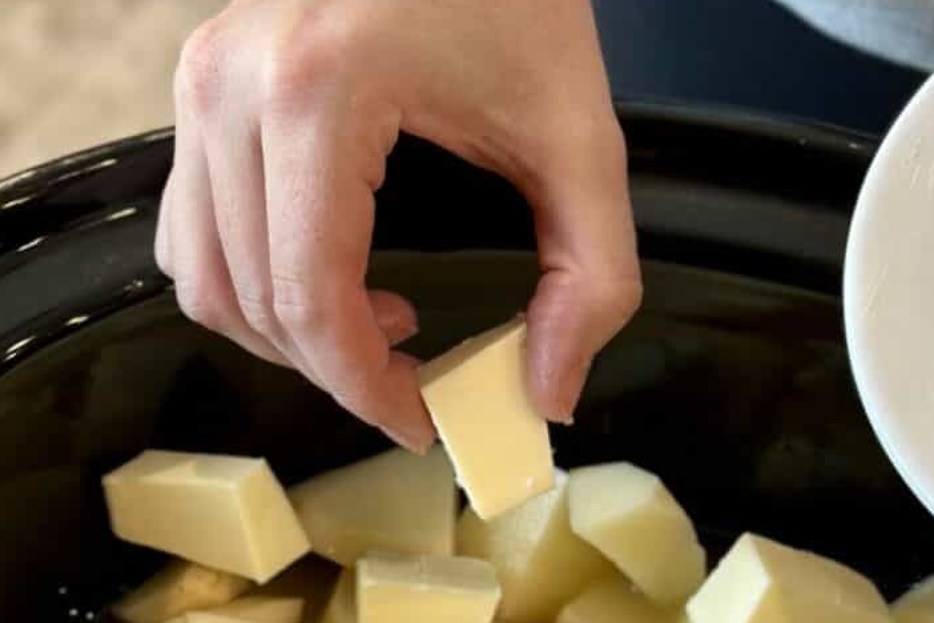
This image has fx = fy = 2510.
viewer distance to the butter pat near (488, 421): 55.3 cm
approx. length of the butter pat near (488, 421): 3.8 cm
